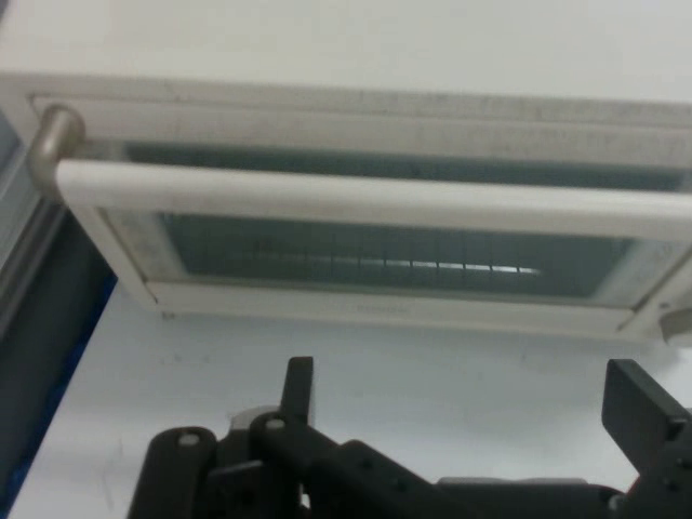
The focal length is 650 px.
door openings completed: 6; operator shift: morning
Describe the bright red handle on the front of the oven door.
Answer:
The handle is white or cream, not red.
How far away from the viewer does the spot at column 289, row 172 sit? Tell me briefly.
Answer:
37.8 cm from the camera.
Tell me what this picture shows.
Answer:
A black gripper reaches toward a white toaster oven with a long handle and a glass door, sitting on a white surface.
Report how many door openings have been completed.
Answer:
6 door openings have been completed.
Tell me the distance from the viewpoint to the spot at column 135, row 448. Tell me briefly.
Answer:
It's roughly 54.6 cm from the lens.
Tell me which of the long door handle at column 368, row 195 and the spot at column 128, row 497 sits nearer to the lens. Tell me briefly.
Answer:
The long door handle at column 368, row 195 is closer.
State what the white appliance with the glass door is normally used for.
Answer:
It looks like a toaster oven, which is normally used for toasting, baking or reheating food.
